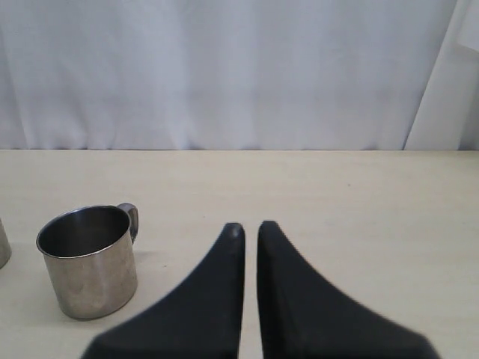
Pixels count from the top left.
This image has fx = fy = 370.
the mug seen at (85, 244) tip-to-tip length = 111 millimeters
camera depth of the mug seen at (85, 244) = 402 millimeters
